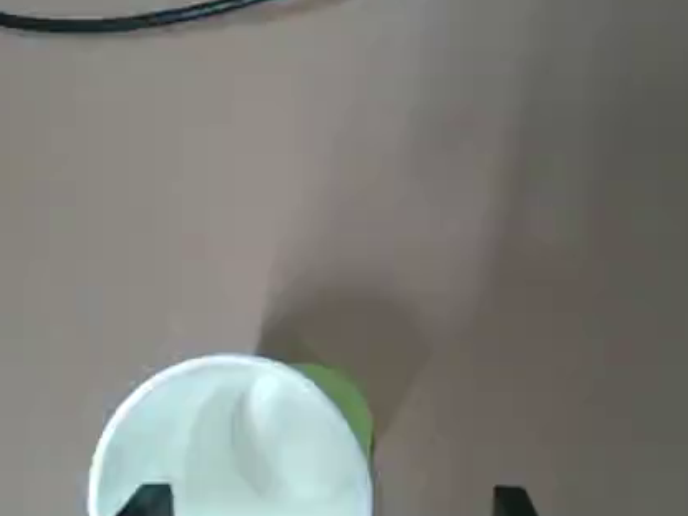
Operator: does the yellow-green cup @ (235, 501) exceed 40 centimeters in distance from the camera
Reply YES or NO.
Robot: NO.
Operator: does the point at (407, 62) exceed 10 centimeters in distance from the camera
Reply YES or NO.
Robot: YES.
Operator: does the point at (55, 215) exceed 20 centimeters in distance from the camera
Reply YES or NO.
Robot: YES.
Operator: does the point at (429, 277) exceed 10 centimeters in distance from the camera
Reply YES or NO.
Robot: YES.
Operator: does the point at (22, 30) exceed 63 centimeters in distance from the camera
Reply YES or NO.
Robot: NO.
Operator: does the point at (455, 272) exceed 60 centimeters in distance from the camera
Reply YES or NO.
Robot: NO.
